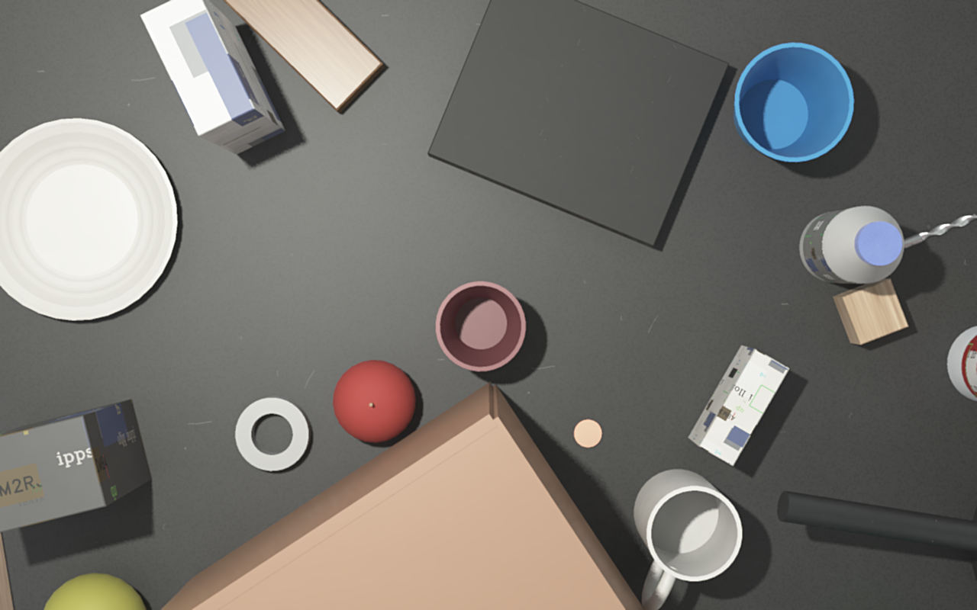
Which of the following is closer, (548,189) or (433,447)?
(433,447)

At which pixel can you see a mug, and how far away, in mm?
(684, 531), 1351 mm

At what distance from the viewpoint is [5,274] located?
133.2 centimetres

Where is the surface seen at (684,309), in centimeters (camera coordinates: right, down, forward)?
(15.1, 0.3, 135.2)

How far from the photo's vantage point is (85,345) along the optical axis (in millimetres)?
1353

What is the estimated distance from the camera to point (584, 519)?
4.398 feet

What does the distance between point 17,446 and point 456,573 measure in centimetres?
34.1

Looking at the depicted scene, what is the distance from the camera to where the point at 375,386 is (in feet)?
4.256

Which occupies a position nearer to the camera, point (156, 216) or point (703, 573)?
point (703, 573)

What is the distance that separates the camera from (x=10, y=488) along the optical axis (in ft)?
3.905

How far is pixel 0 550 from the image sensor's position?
6.612 ft

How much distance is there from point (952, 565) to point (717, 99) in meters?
0.404

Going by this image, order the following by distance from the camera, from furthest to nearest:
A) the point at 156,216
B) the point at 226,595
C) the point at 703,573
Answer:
the point at 156,216, the point at 703,573, the point at 226,595

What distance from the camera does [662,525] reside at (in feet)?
4.432

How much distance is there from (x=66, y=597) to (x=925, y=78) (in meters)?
0.758

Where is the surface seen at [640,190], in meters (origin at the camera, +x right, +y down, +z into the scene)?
(0.114, -0.086, 1.317)

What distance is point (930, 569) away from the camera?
1355mm

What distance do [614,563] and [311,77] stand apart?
43.9 centimetres
